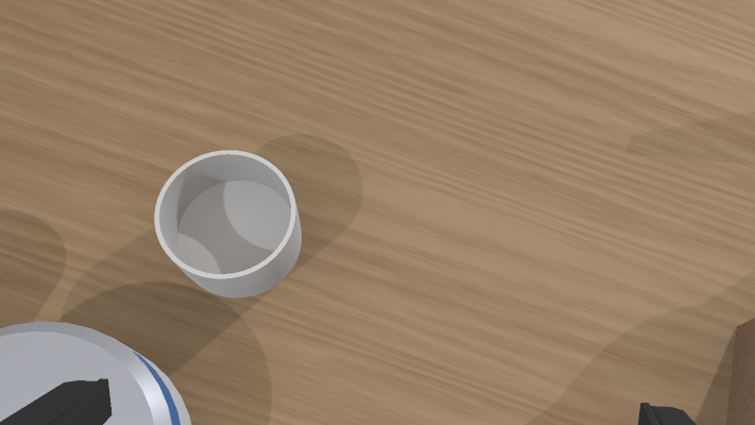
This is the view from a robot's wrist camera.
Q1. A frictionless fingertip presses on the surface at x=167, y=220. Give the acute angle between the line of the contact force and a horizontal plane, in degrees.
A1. 1

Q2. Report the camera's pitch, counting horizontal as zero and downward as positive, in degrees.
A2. 68

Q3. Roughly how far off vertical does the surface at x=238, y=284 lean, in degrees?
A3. 1

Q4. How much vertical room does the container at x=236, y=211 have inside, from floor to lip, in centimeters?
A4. 2.1

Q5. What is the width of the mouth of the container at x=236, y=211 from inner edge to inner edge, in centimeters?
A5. 4.3

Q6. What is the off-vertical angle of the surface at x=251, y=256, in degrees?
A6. 90

